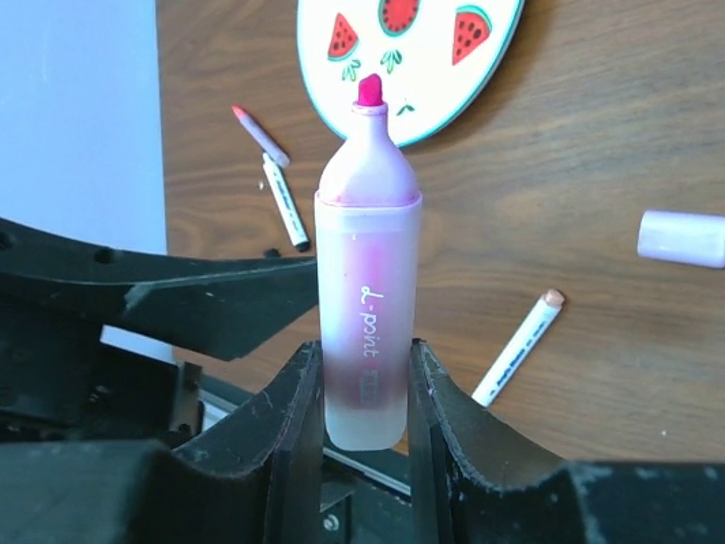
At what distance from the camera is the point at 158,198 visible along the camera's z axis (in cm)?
71.8

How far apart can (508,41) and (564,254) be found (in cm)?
12.6

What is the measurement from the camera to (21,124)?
608 millimetres

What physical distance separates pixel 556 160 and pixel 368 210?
9.07 inches

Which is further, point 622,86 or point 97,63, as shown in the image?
point 97,63

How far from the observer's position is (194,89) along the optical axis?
610mm

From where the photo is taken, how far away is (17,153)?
23.91 inches

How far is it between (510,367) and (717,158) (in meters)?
0.16

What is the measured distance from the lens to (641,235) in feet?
0.85

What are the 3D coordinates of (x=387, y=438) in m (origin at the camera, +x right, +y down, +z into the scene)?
(0.007, 0.047, 0.150)

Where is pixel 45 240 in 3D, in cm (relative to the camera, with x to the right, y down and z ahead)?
(-10.7, -1.1, 18.2)

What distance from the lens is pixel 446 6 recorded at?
34.7 centimetres

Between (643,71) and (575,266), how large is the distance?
0.11 metres

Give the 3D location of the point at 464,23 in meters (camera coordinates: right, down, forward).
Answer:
(0.064, -0.155, 0.338)

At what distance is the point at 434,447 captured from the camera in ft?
0.26

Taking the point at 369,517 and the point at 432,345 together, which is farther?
the point at 369,517

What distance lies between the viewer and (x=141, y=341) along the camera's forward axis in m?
0.70

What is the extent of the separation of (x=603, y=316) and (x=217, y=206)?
0.43 m

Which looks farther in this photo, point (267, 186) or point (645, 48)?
point (267, 186)

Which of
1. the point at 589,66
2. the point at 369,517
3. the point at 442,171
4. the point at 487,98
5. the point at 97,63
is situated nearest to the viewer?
the point at 589,66

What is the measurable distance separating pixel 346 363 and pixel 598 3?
26.0 cm

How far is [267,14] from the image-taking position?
501 millimetres

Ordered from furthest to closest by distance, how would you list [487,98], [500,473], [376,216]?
[487,98], [376,216], [500,473]
